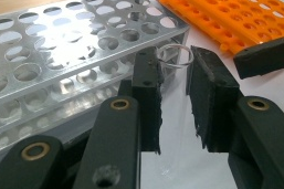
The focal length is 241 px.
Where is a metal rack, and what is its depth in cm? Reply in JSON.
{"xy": [41, 57], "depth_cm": 19.2}
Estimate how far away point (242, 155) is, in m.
0.075
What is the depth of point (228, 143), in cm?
8.4
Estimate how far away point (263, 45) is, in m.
0.179
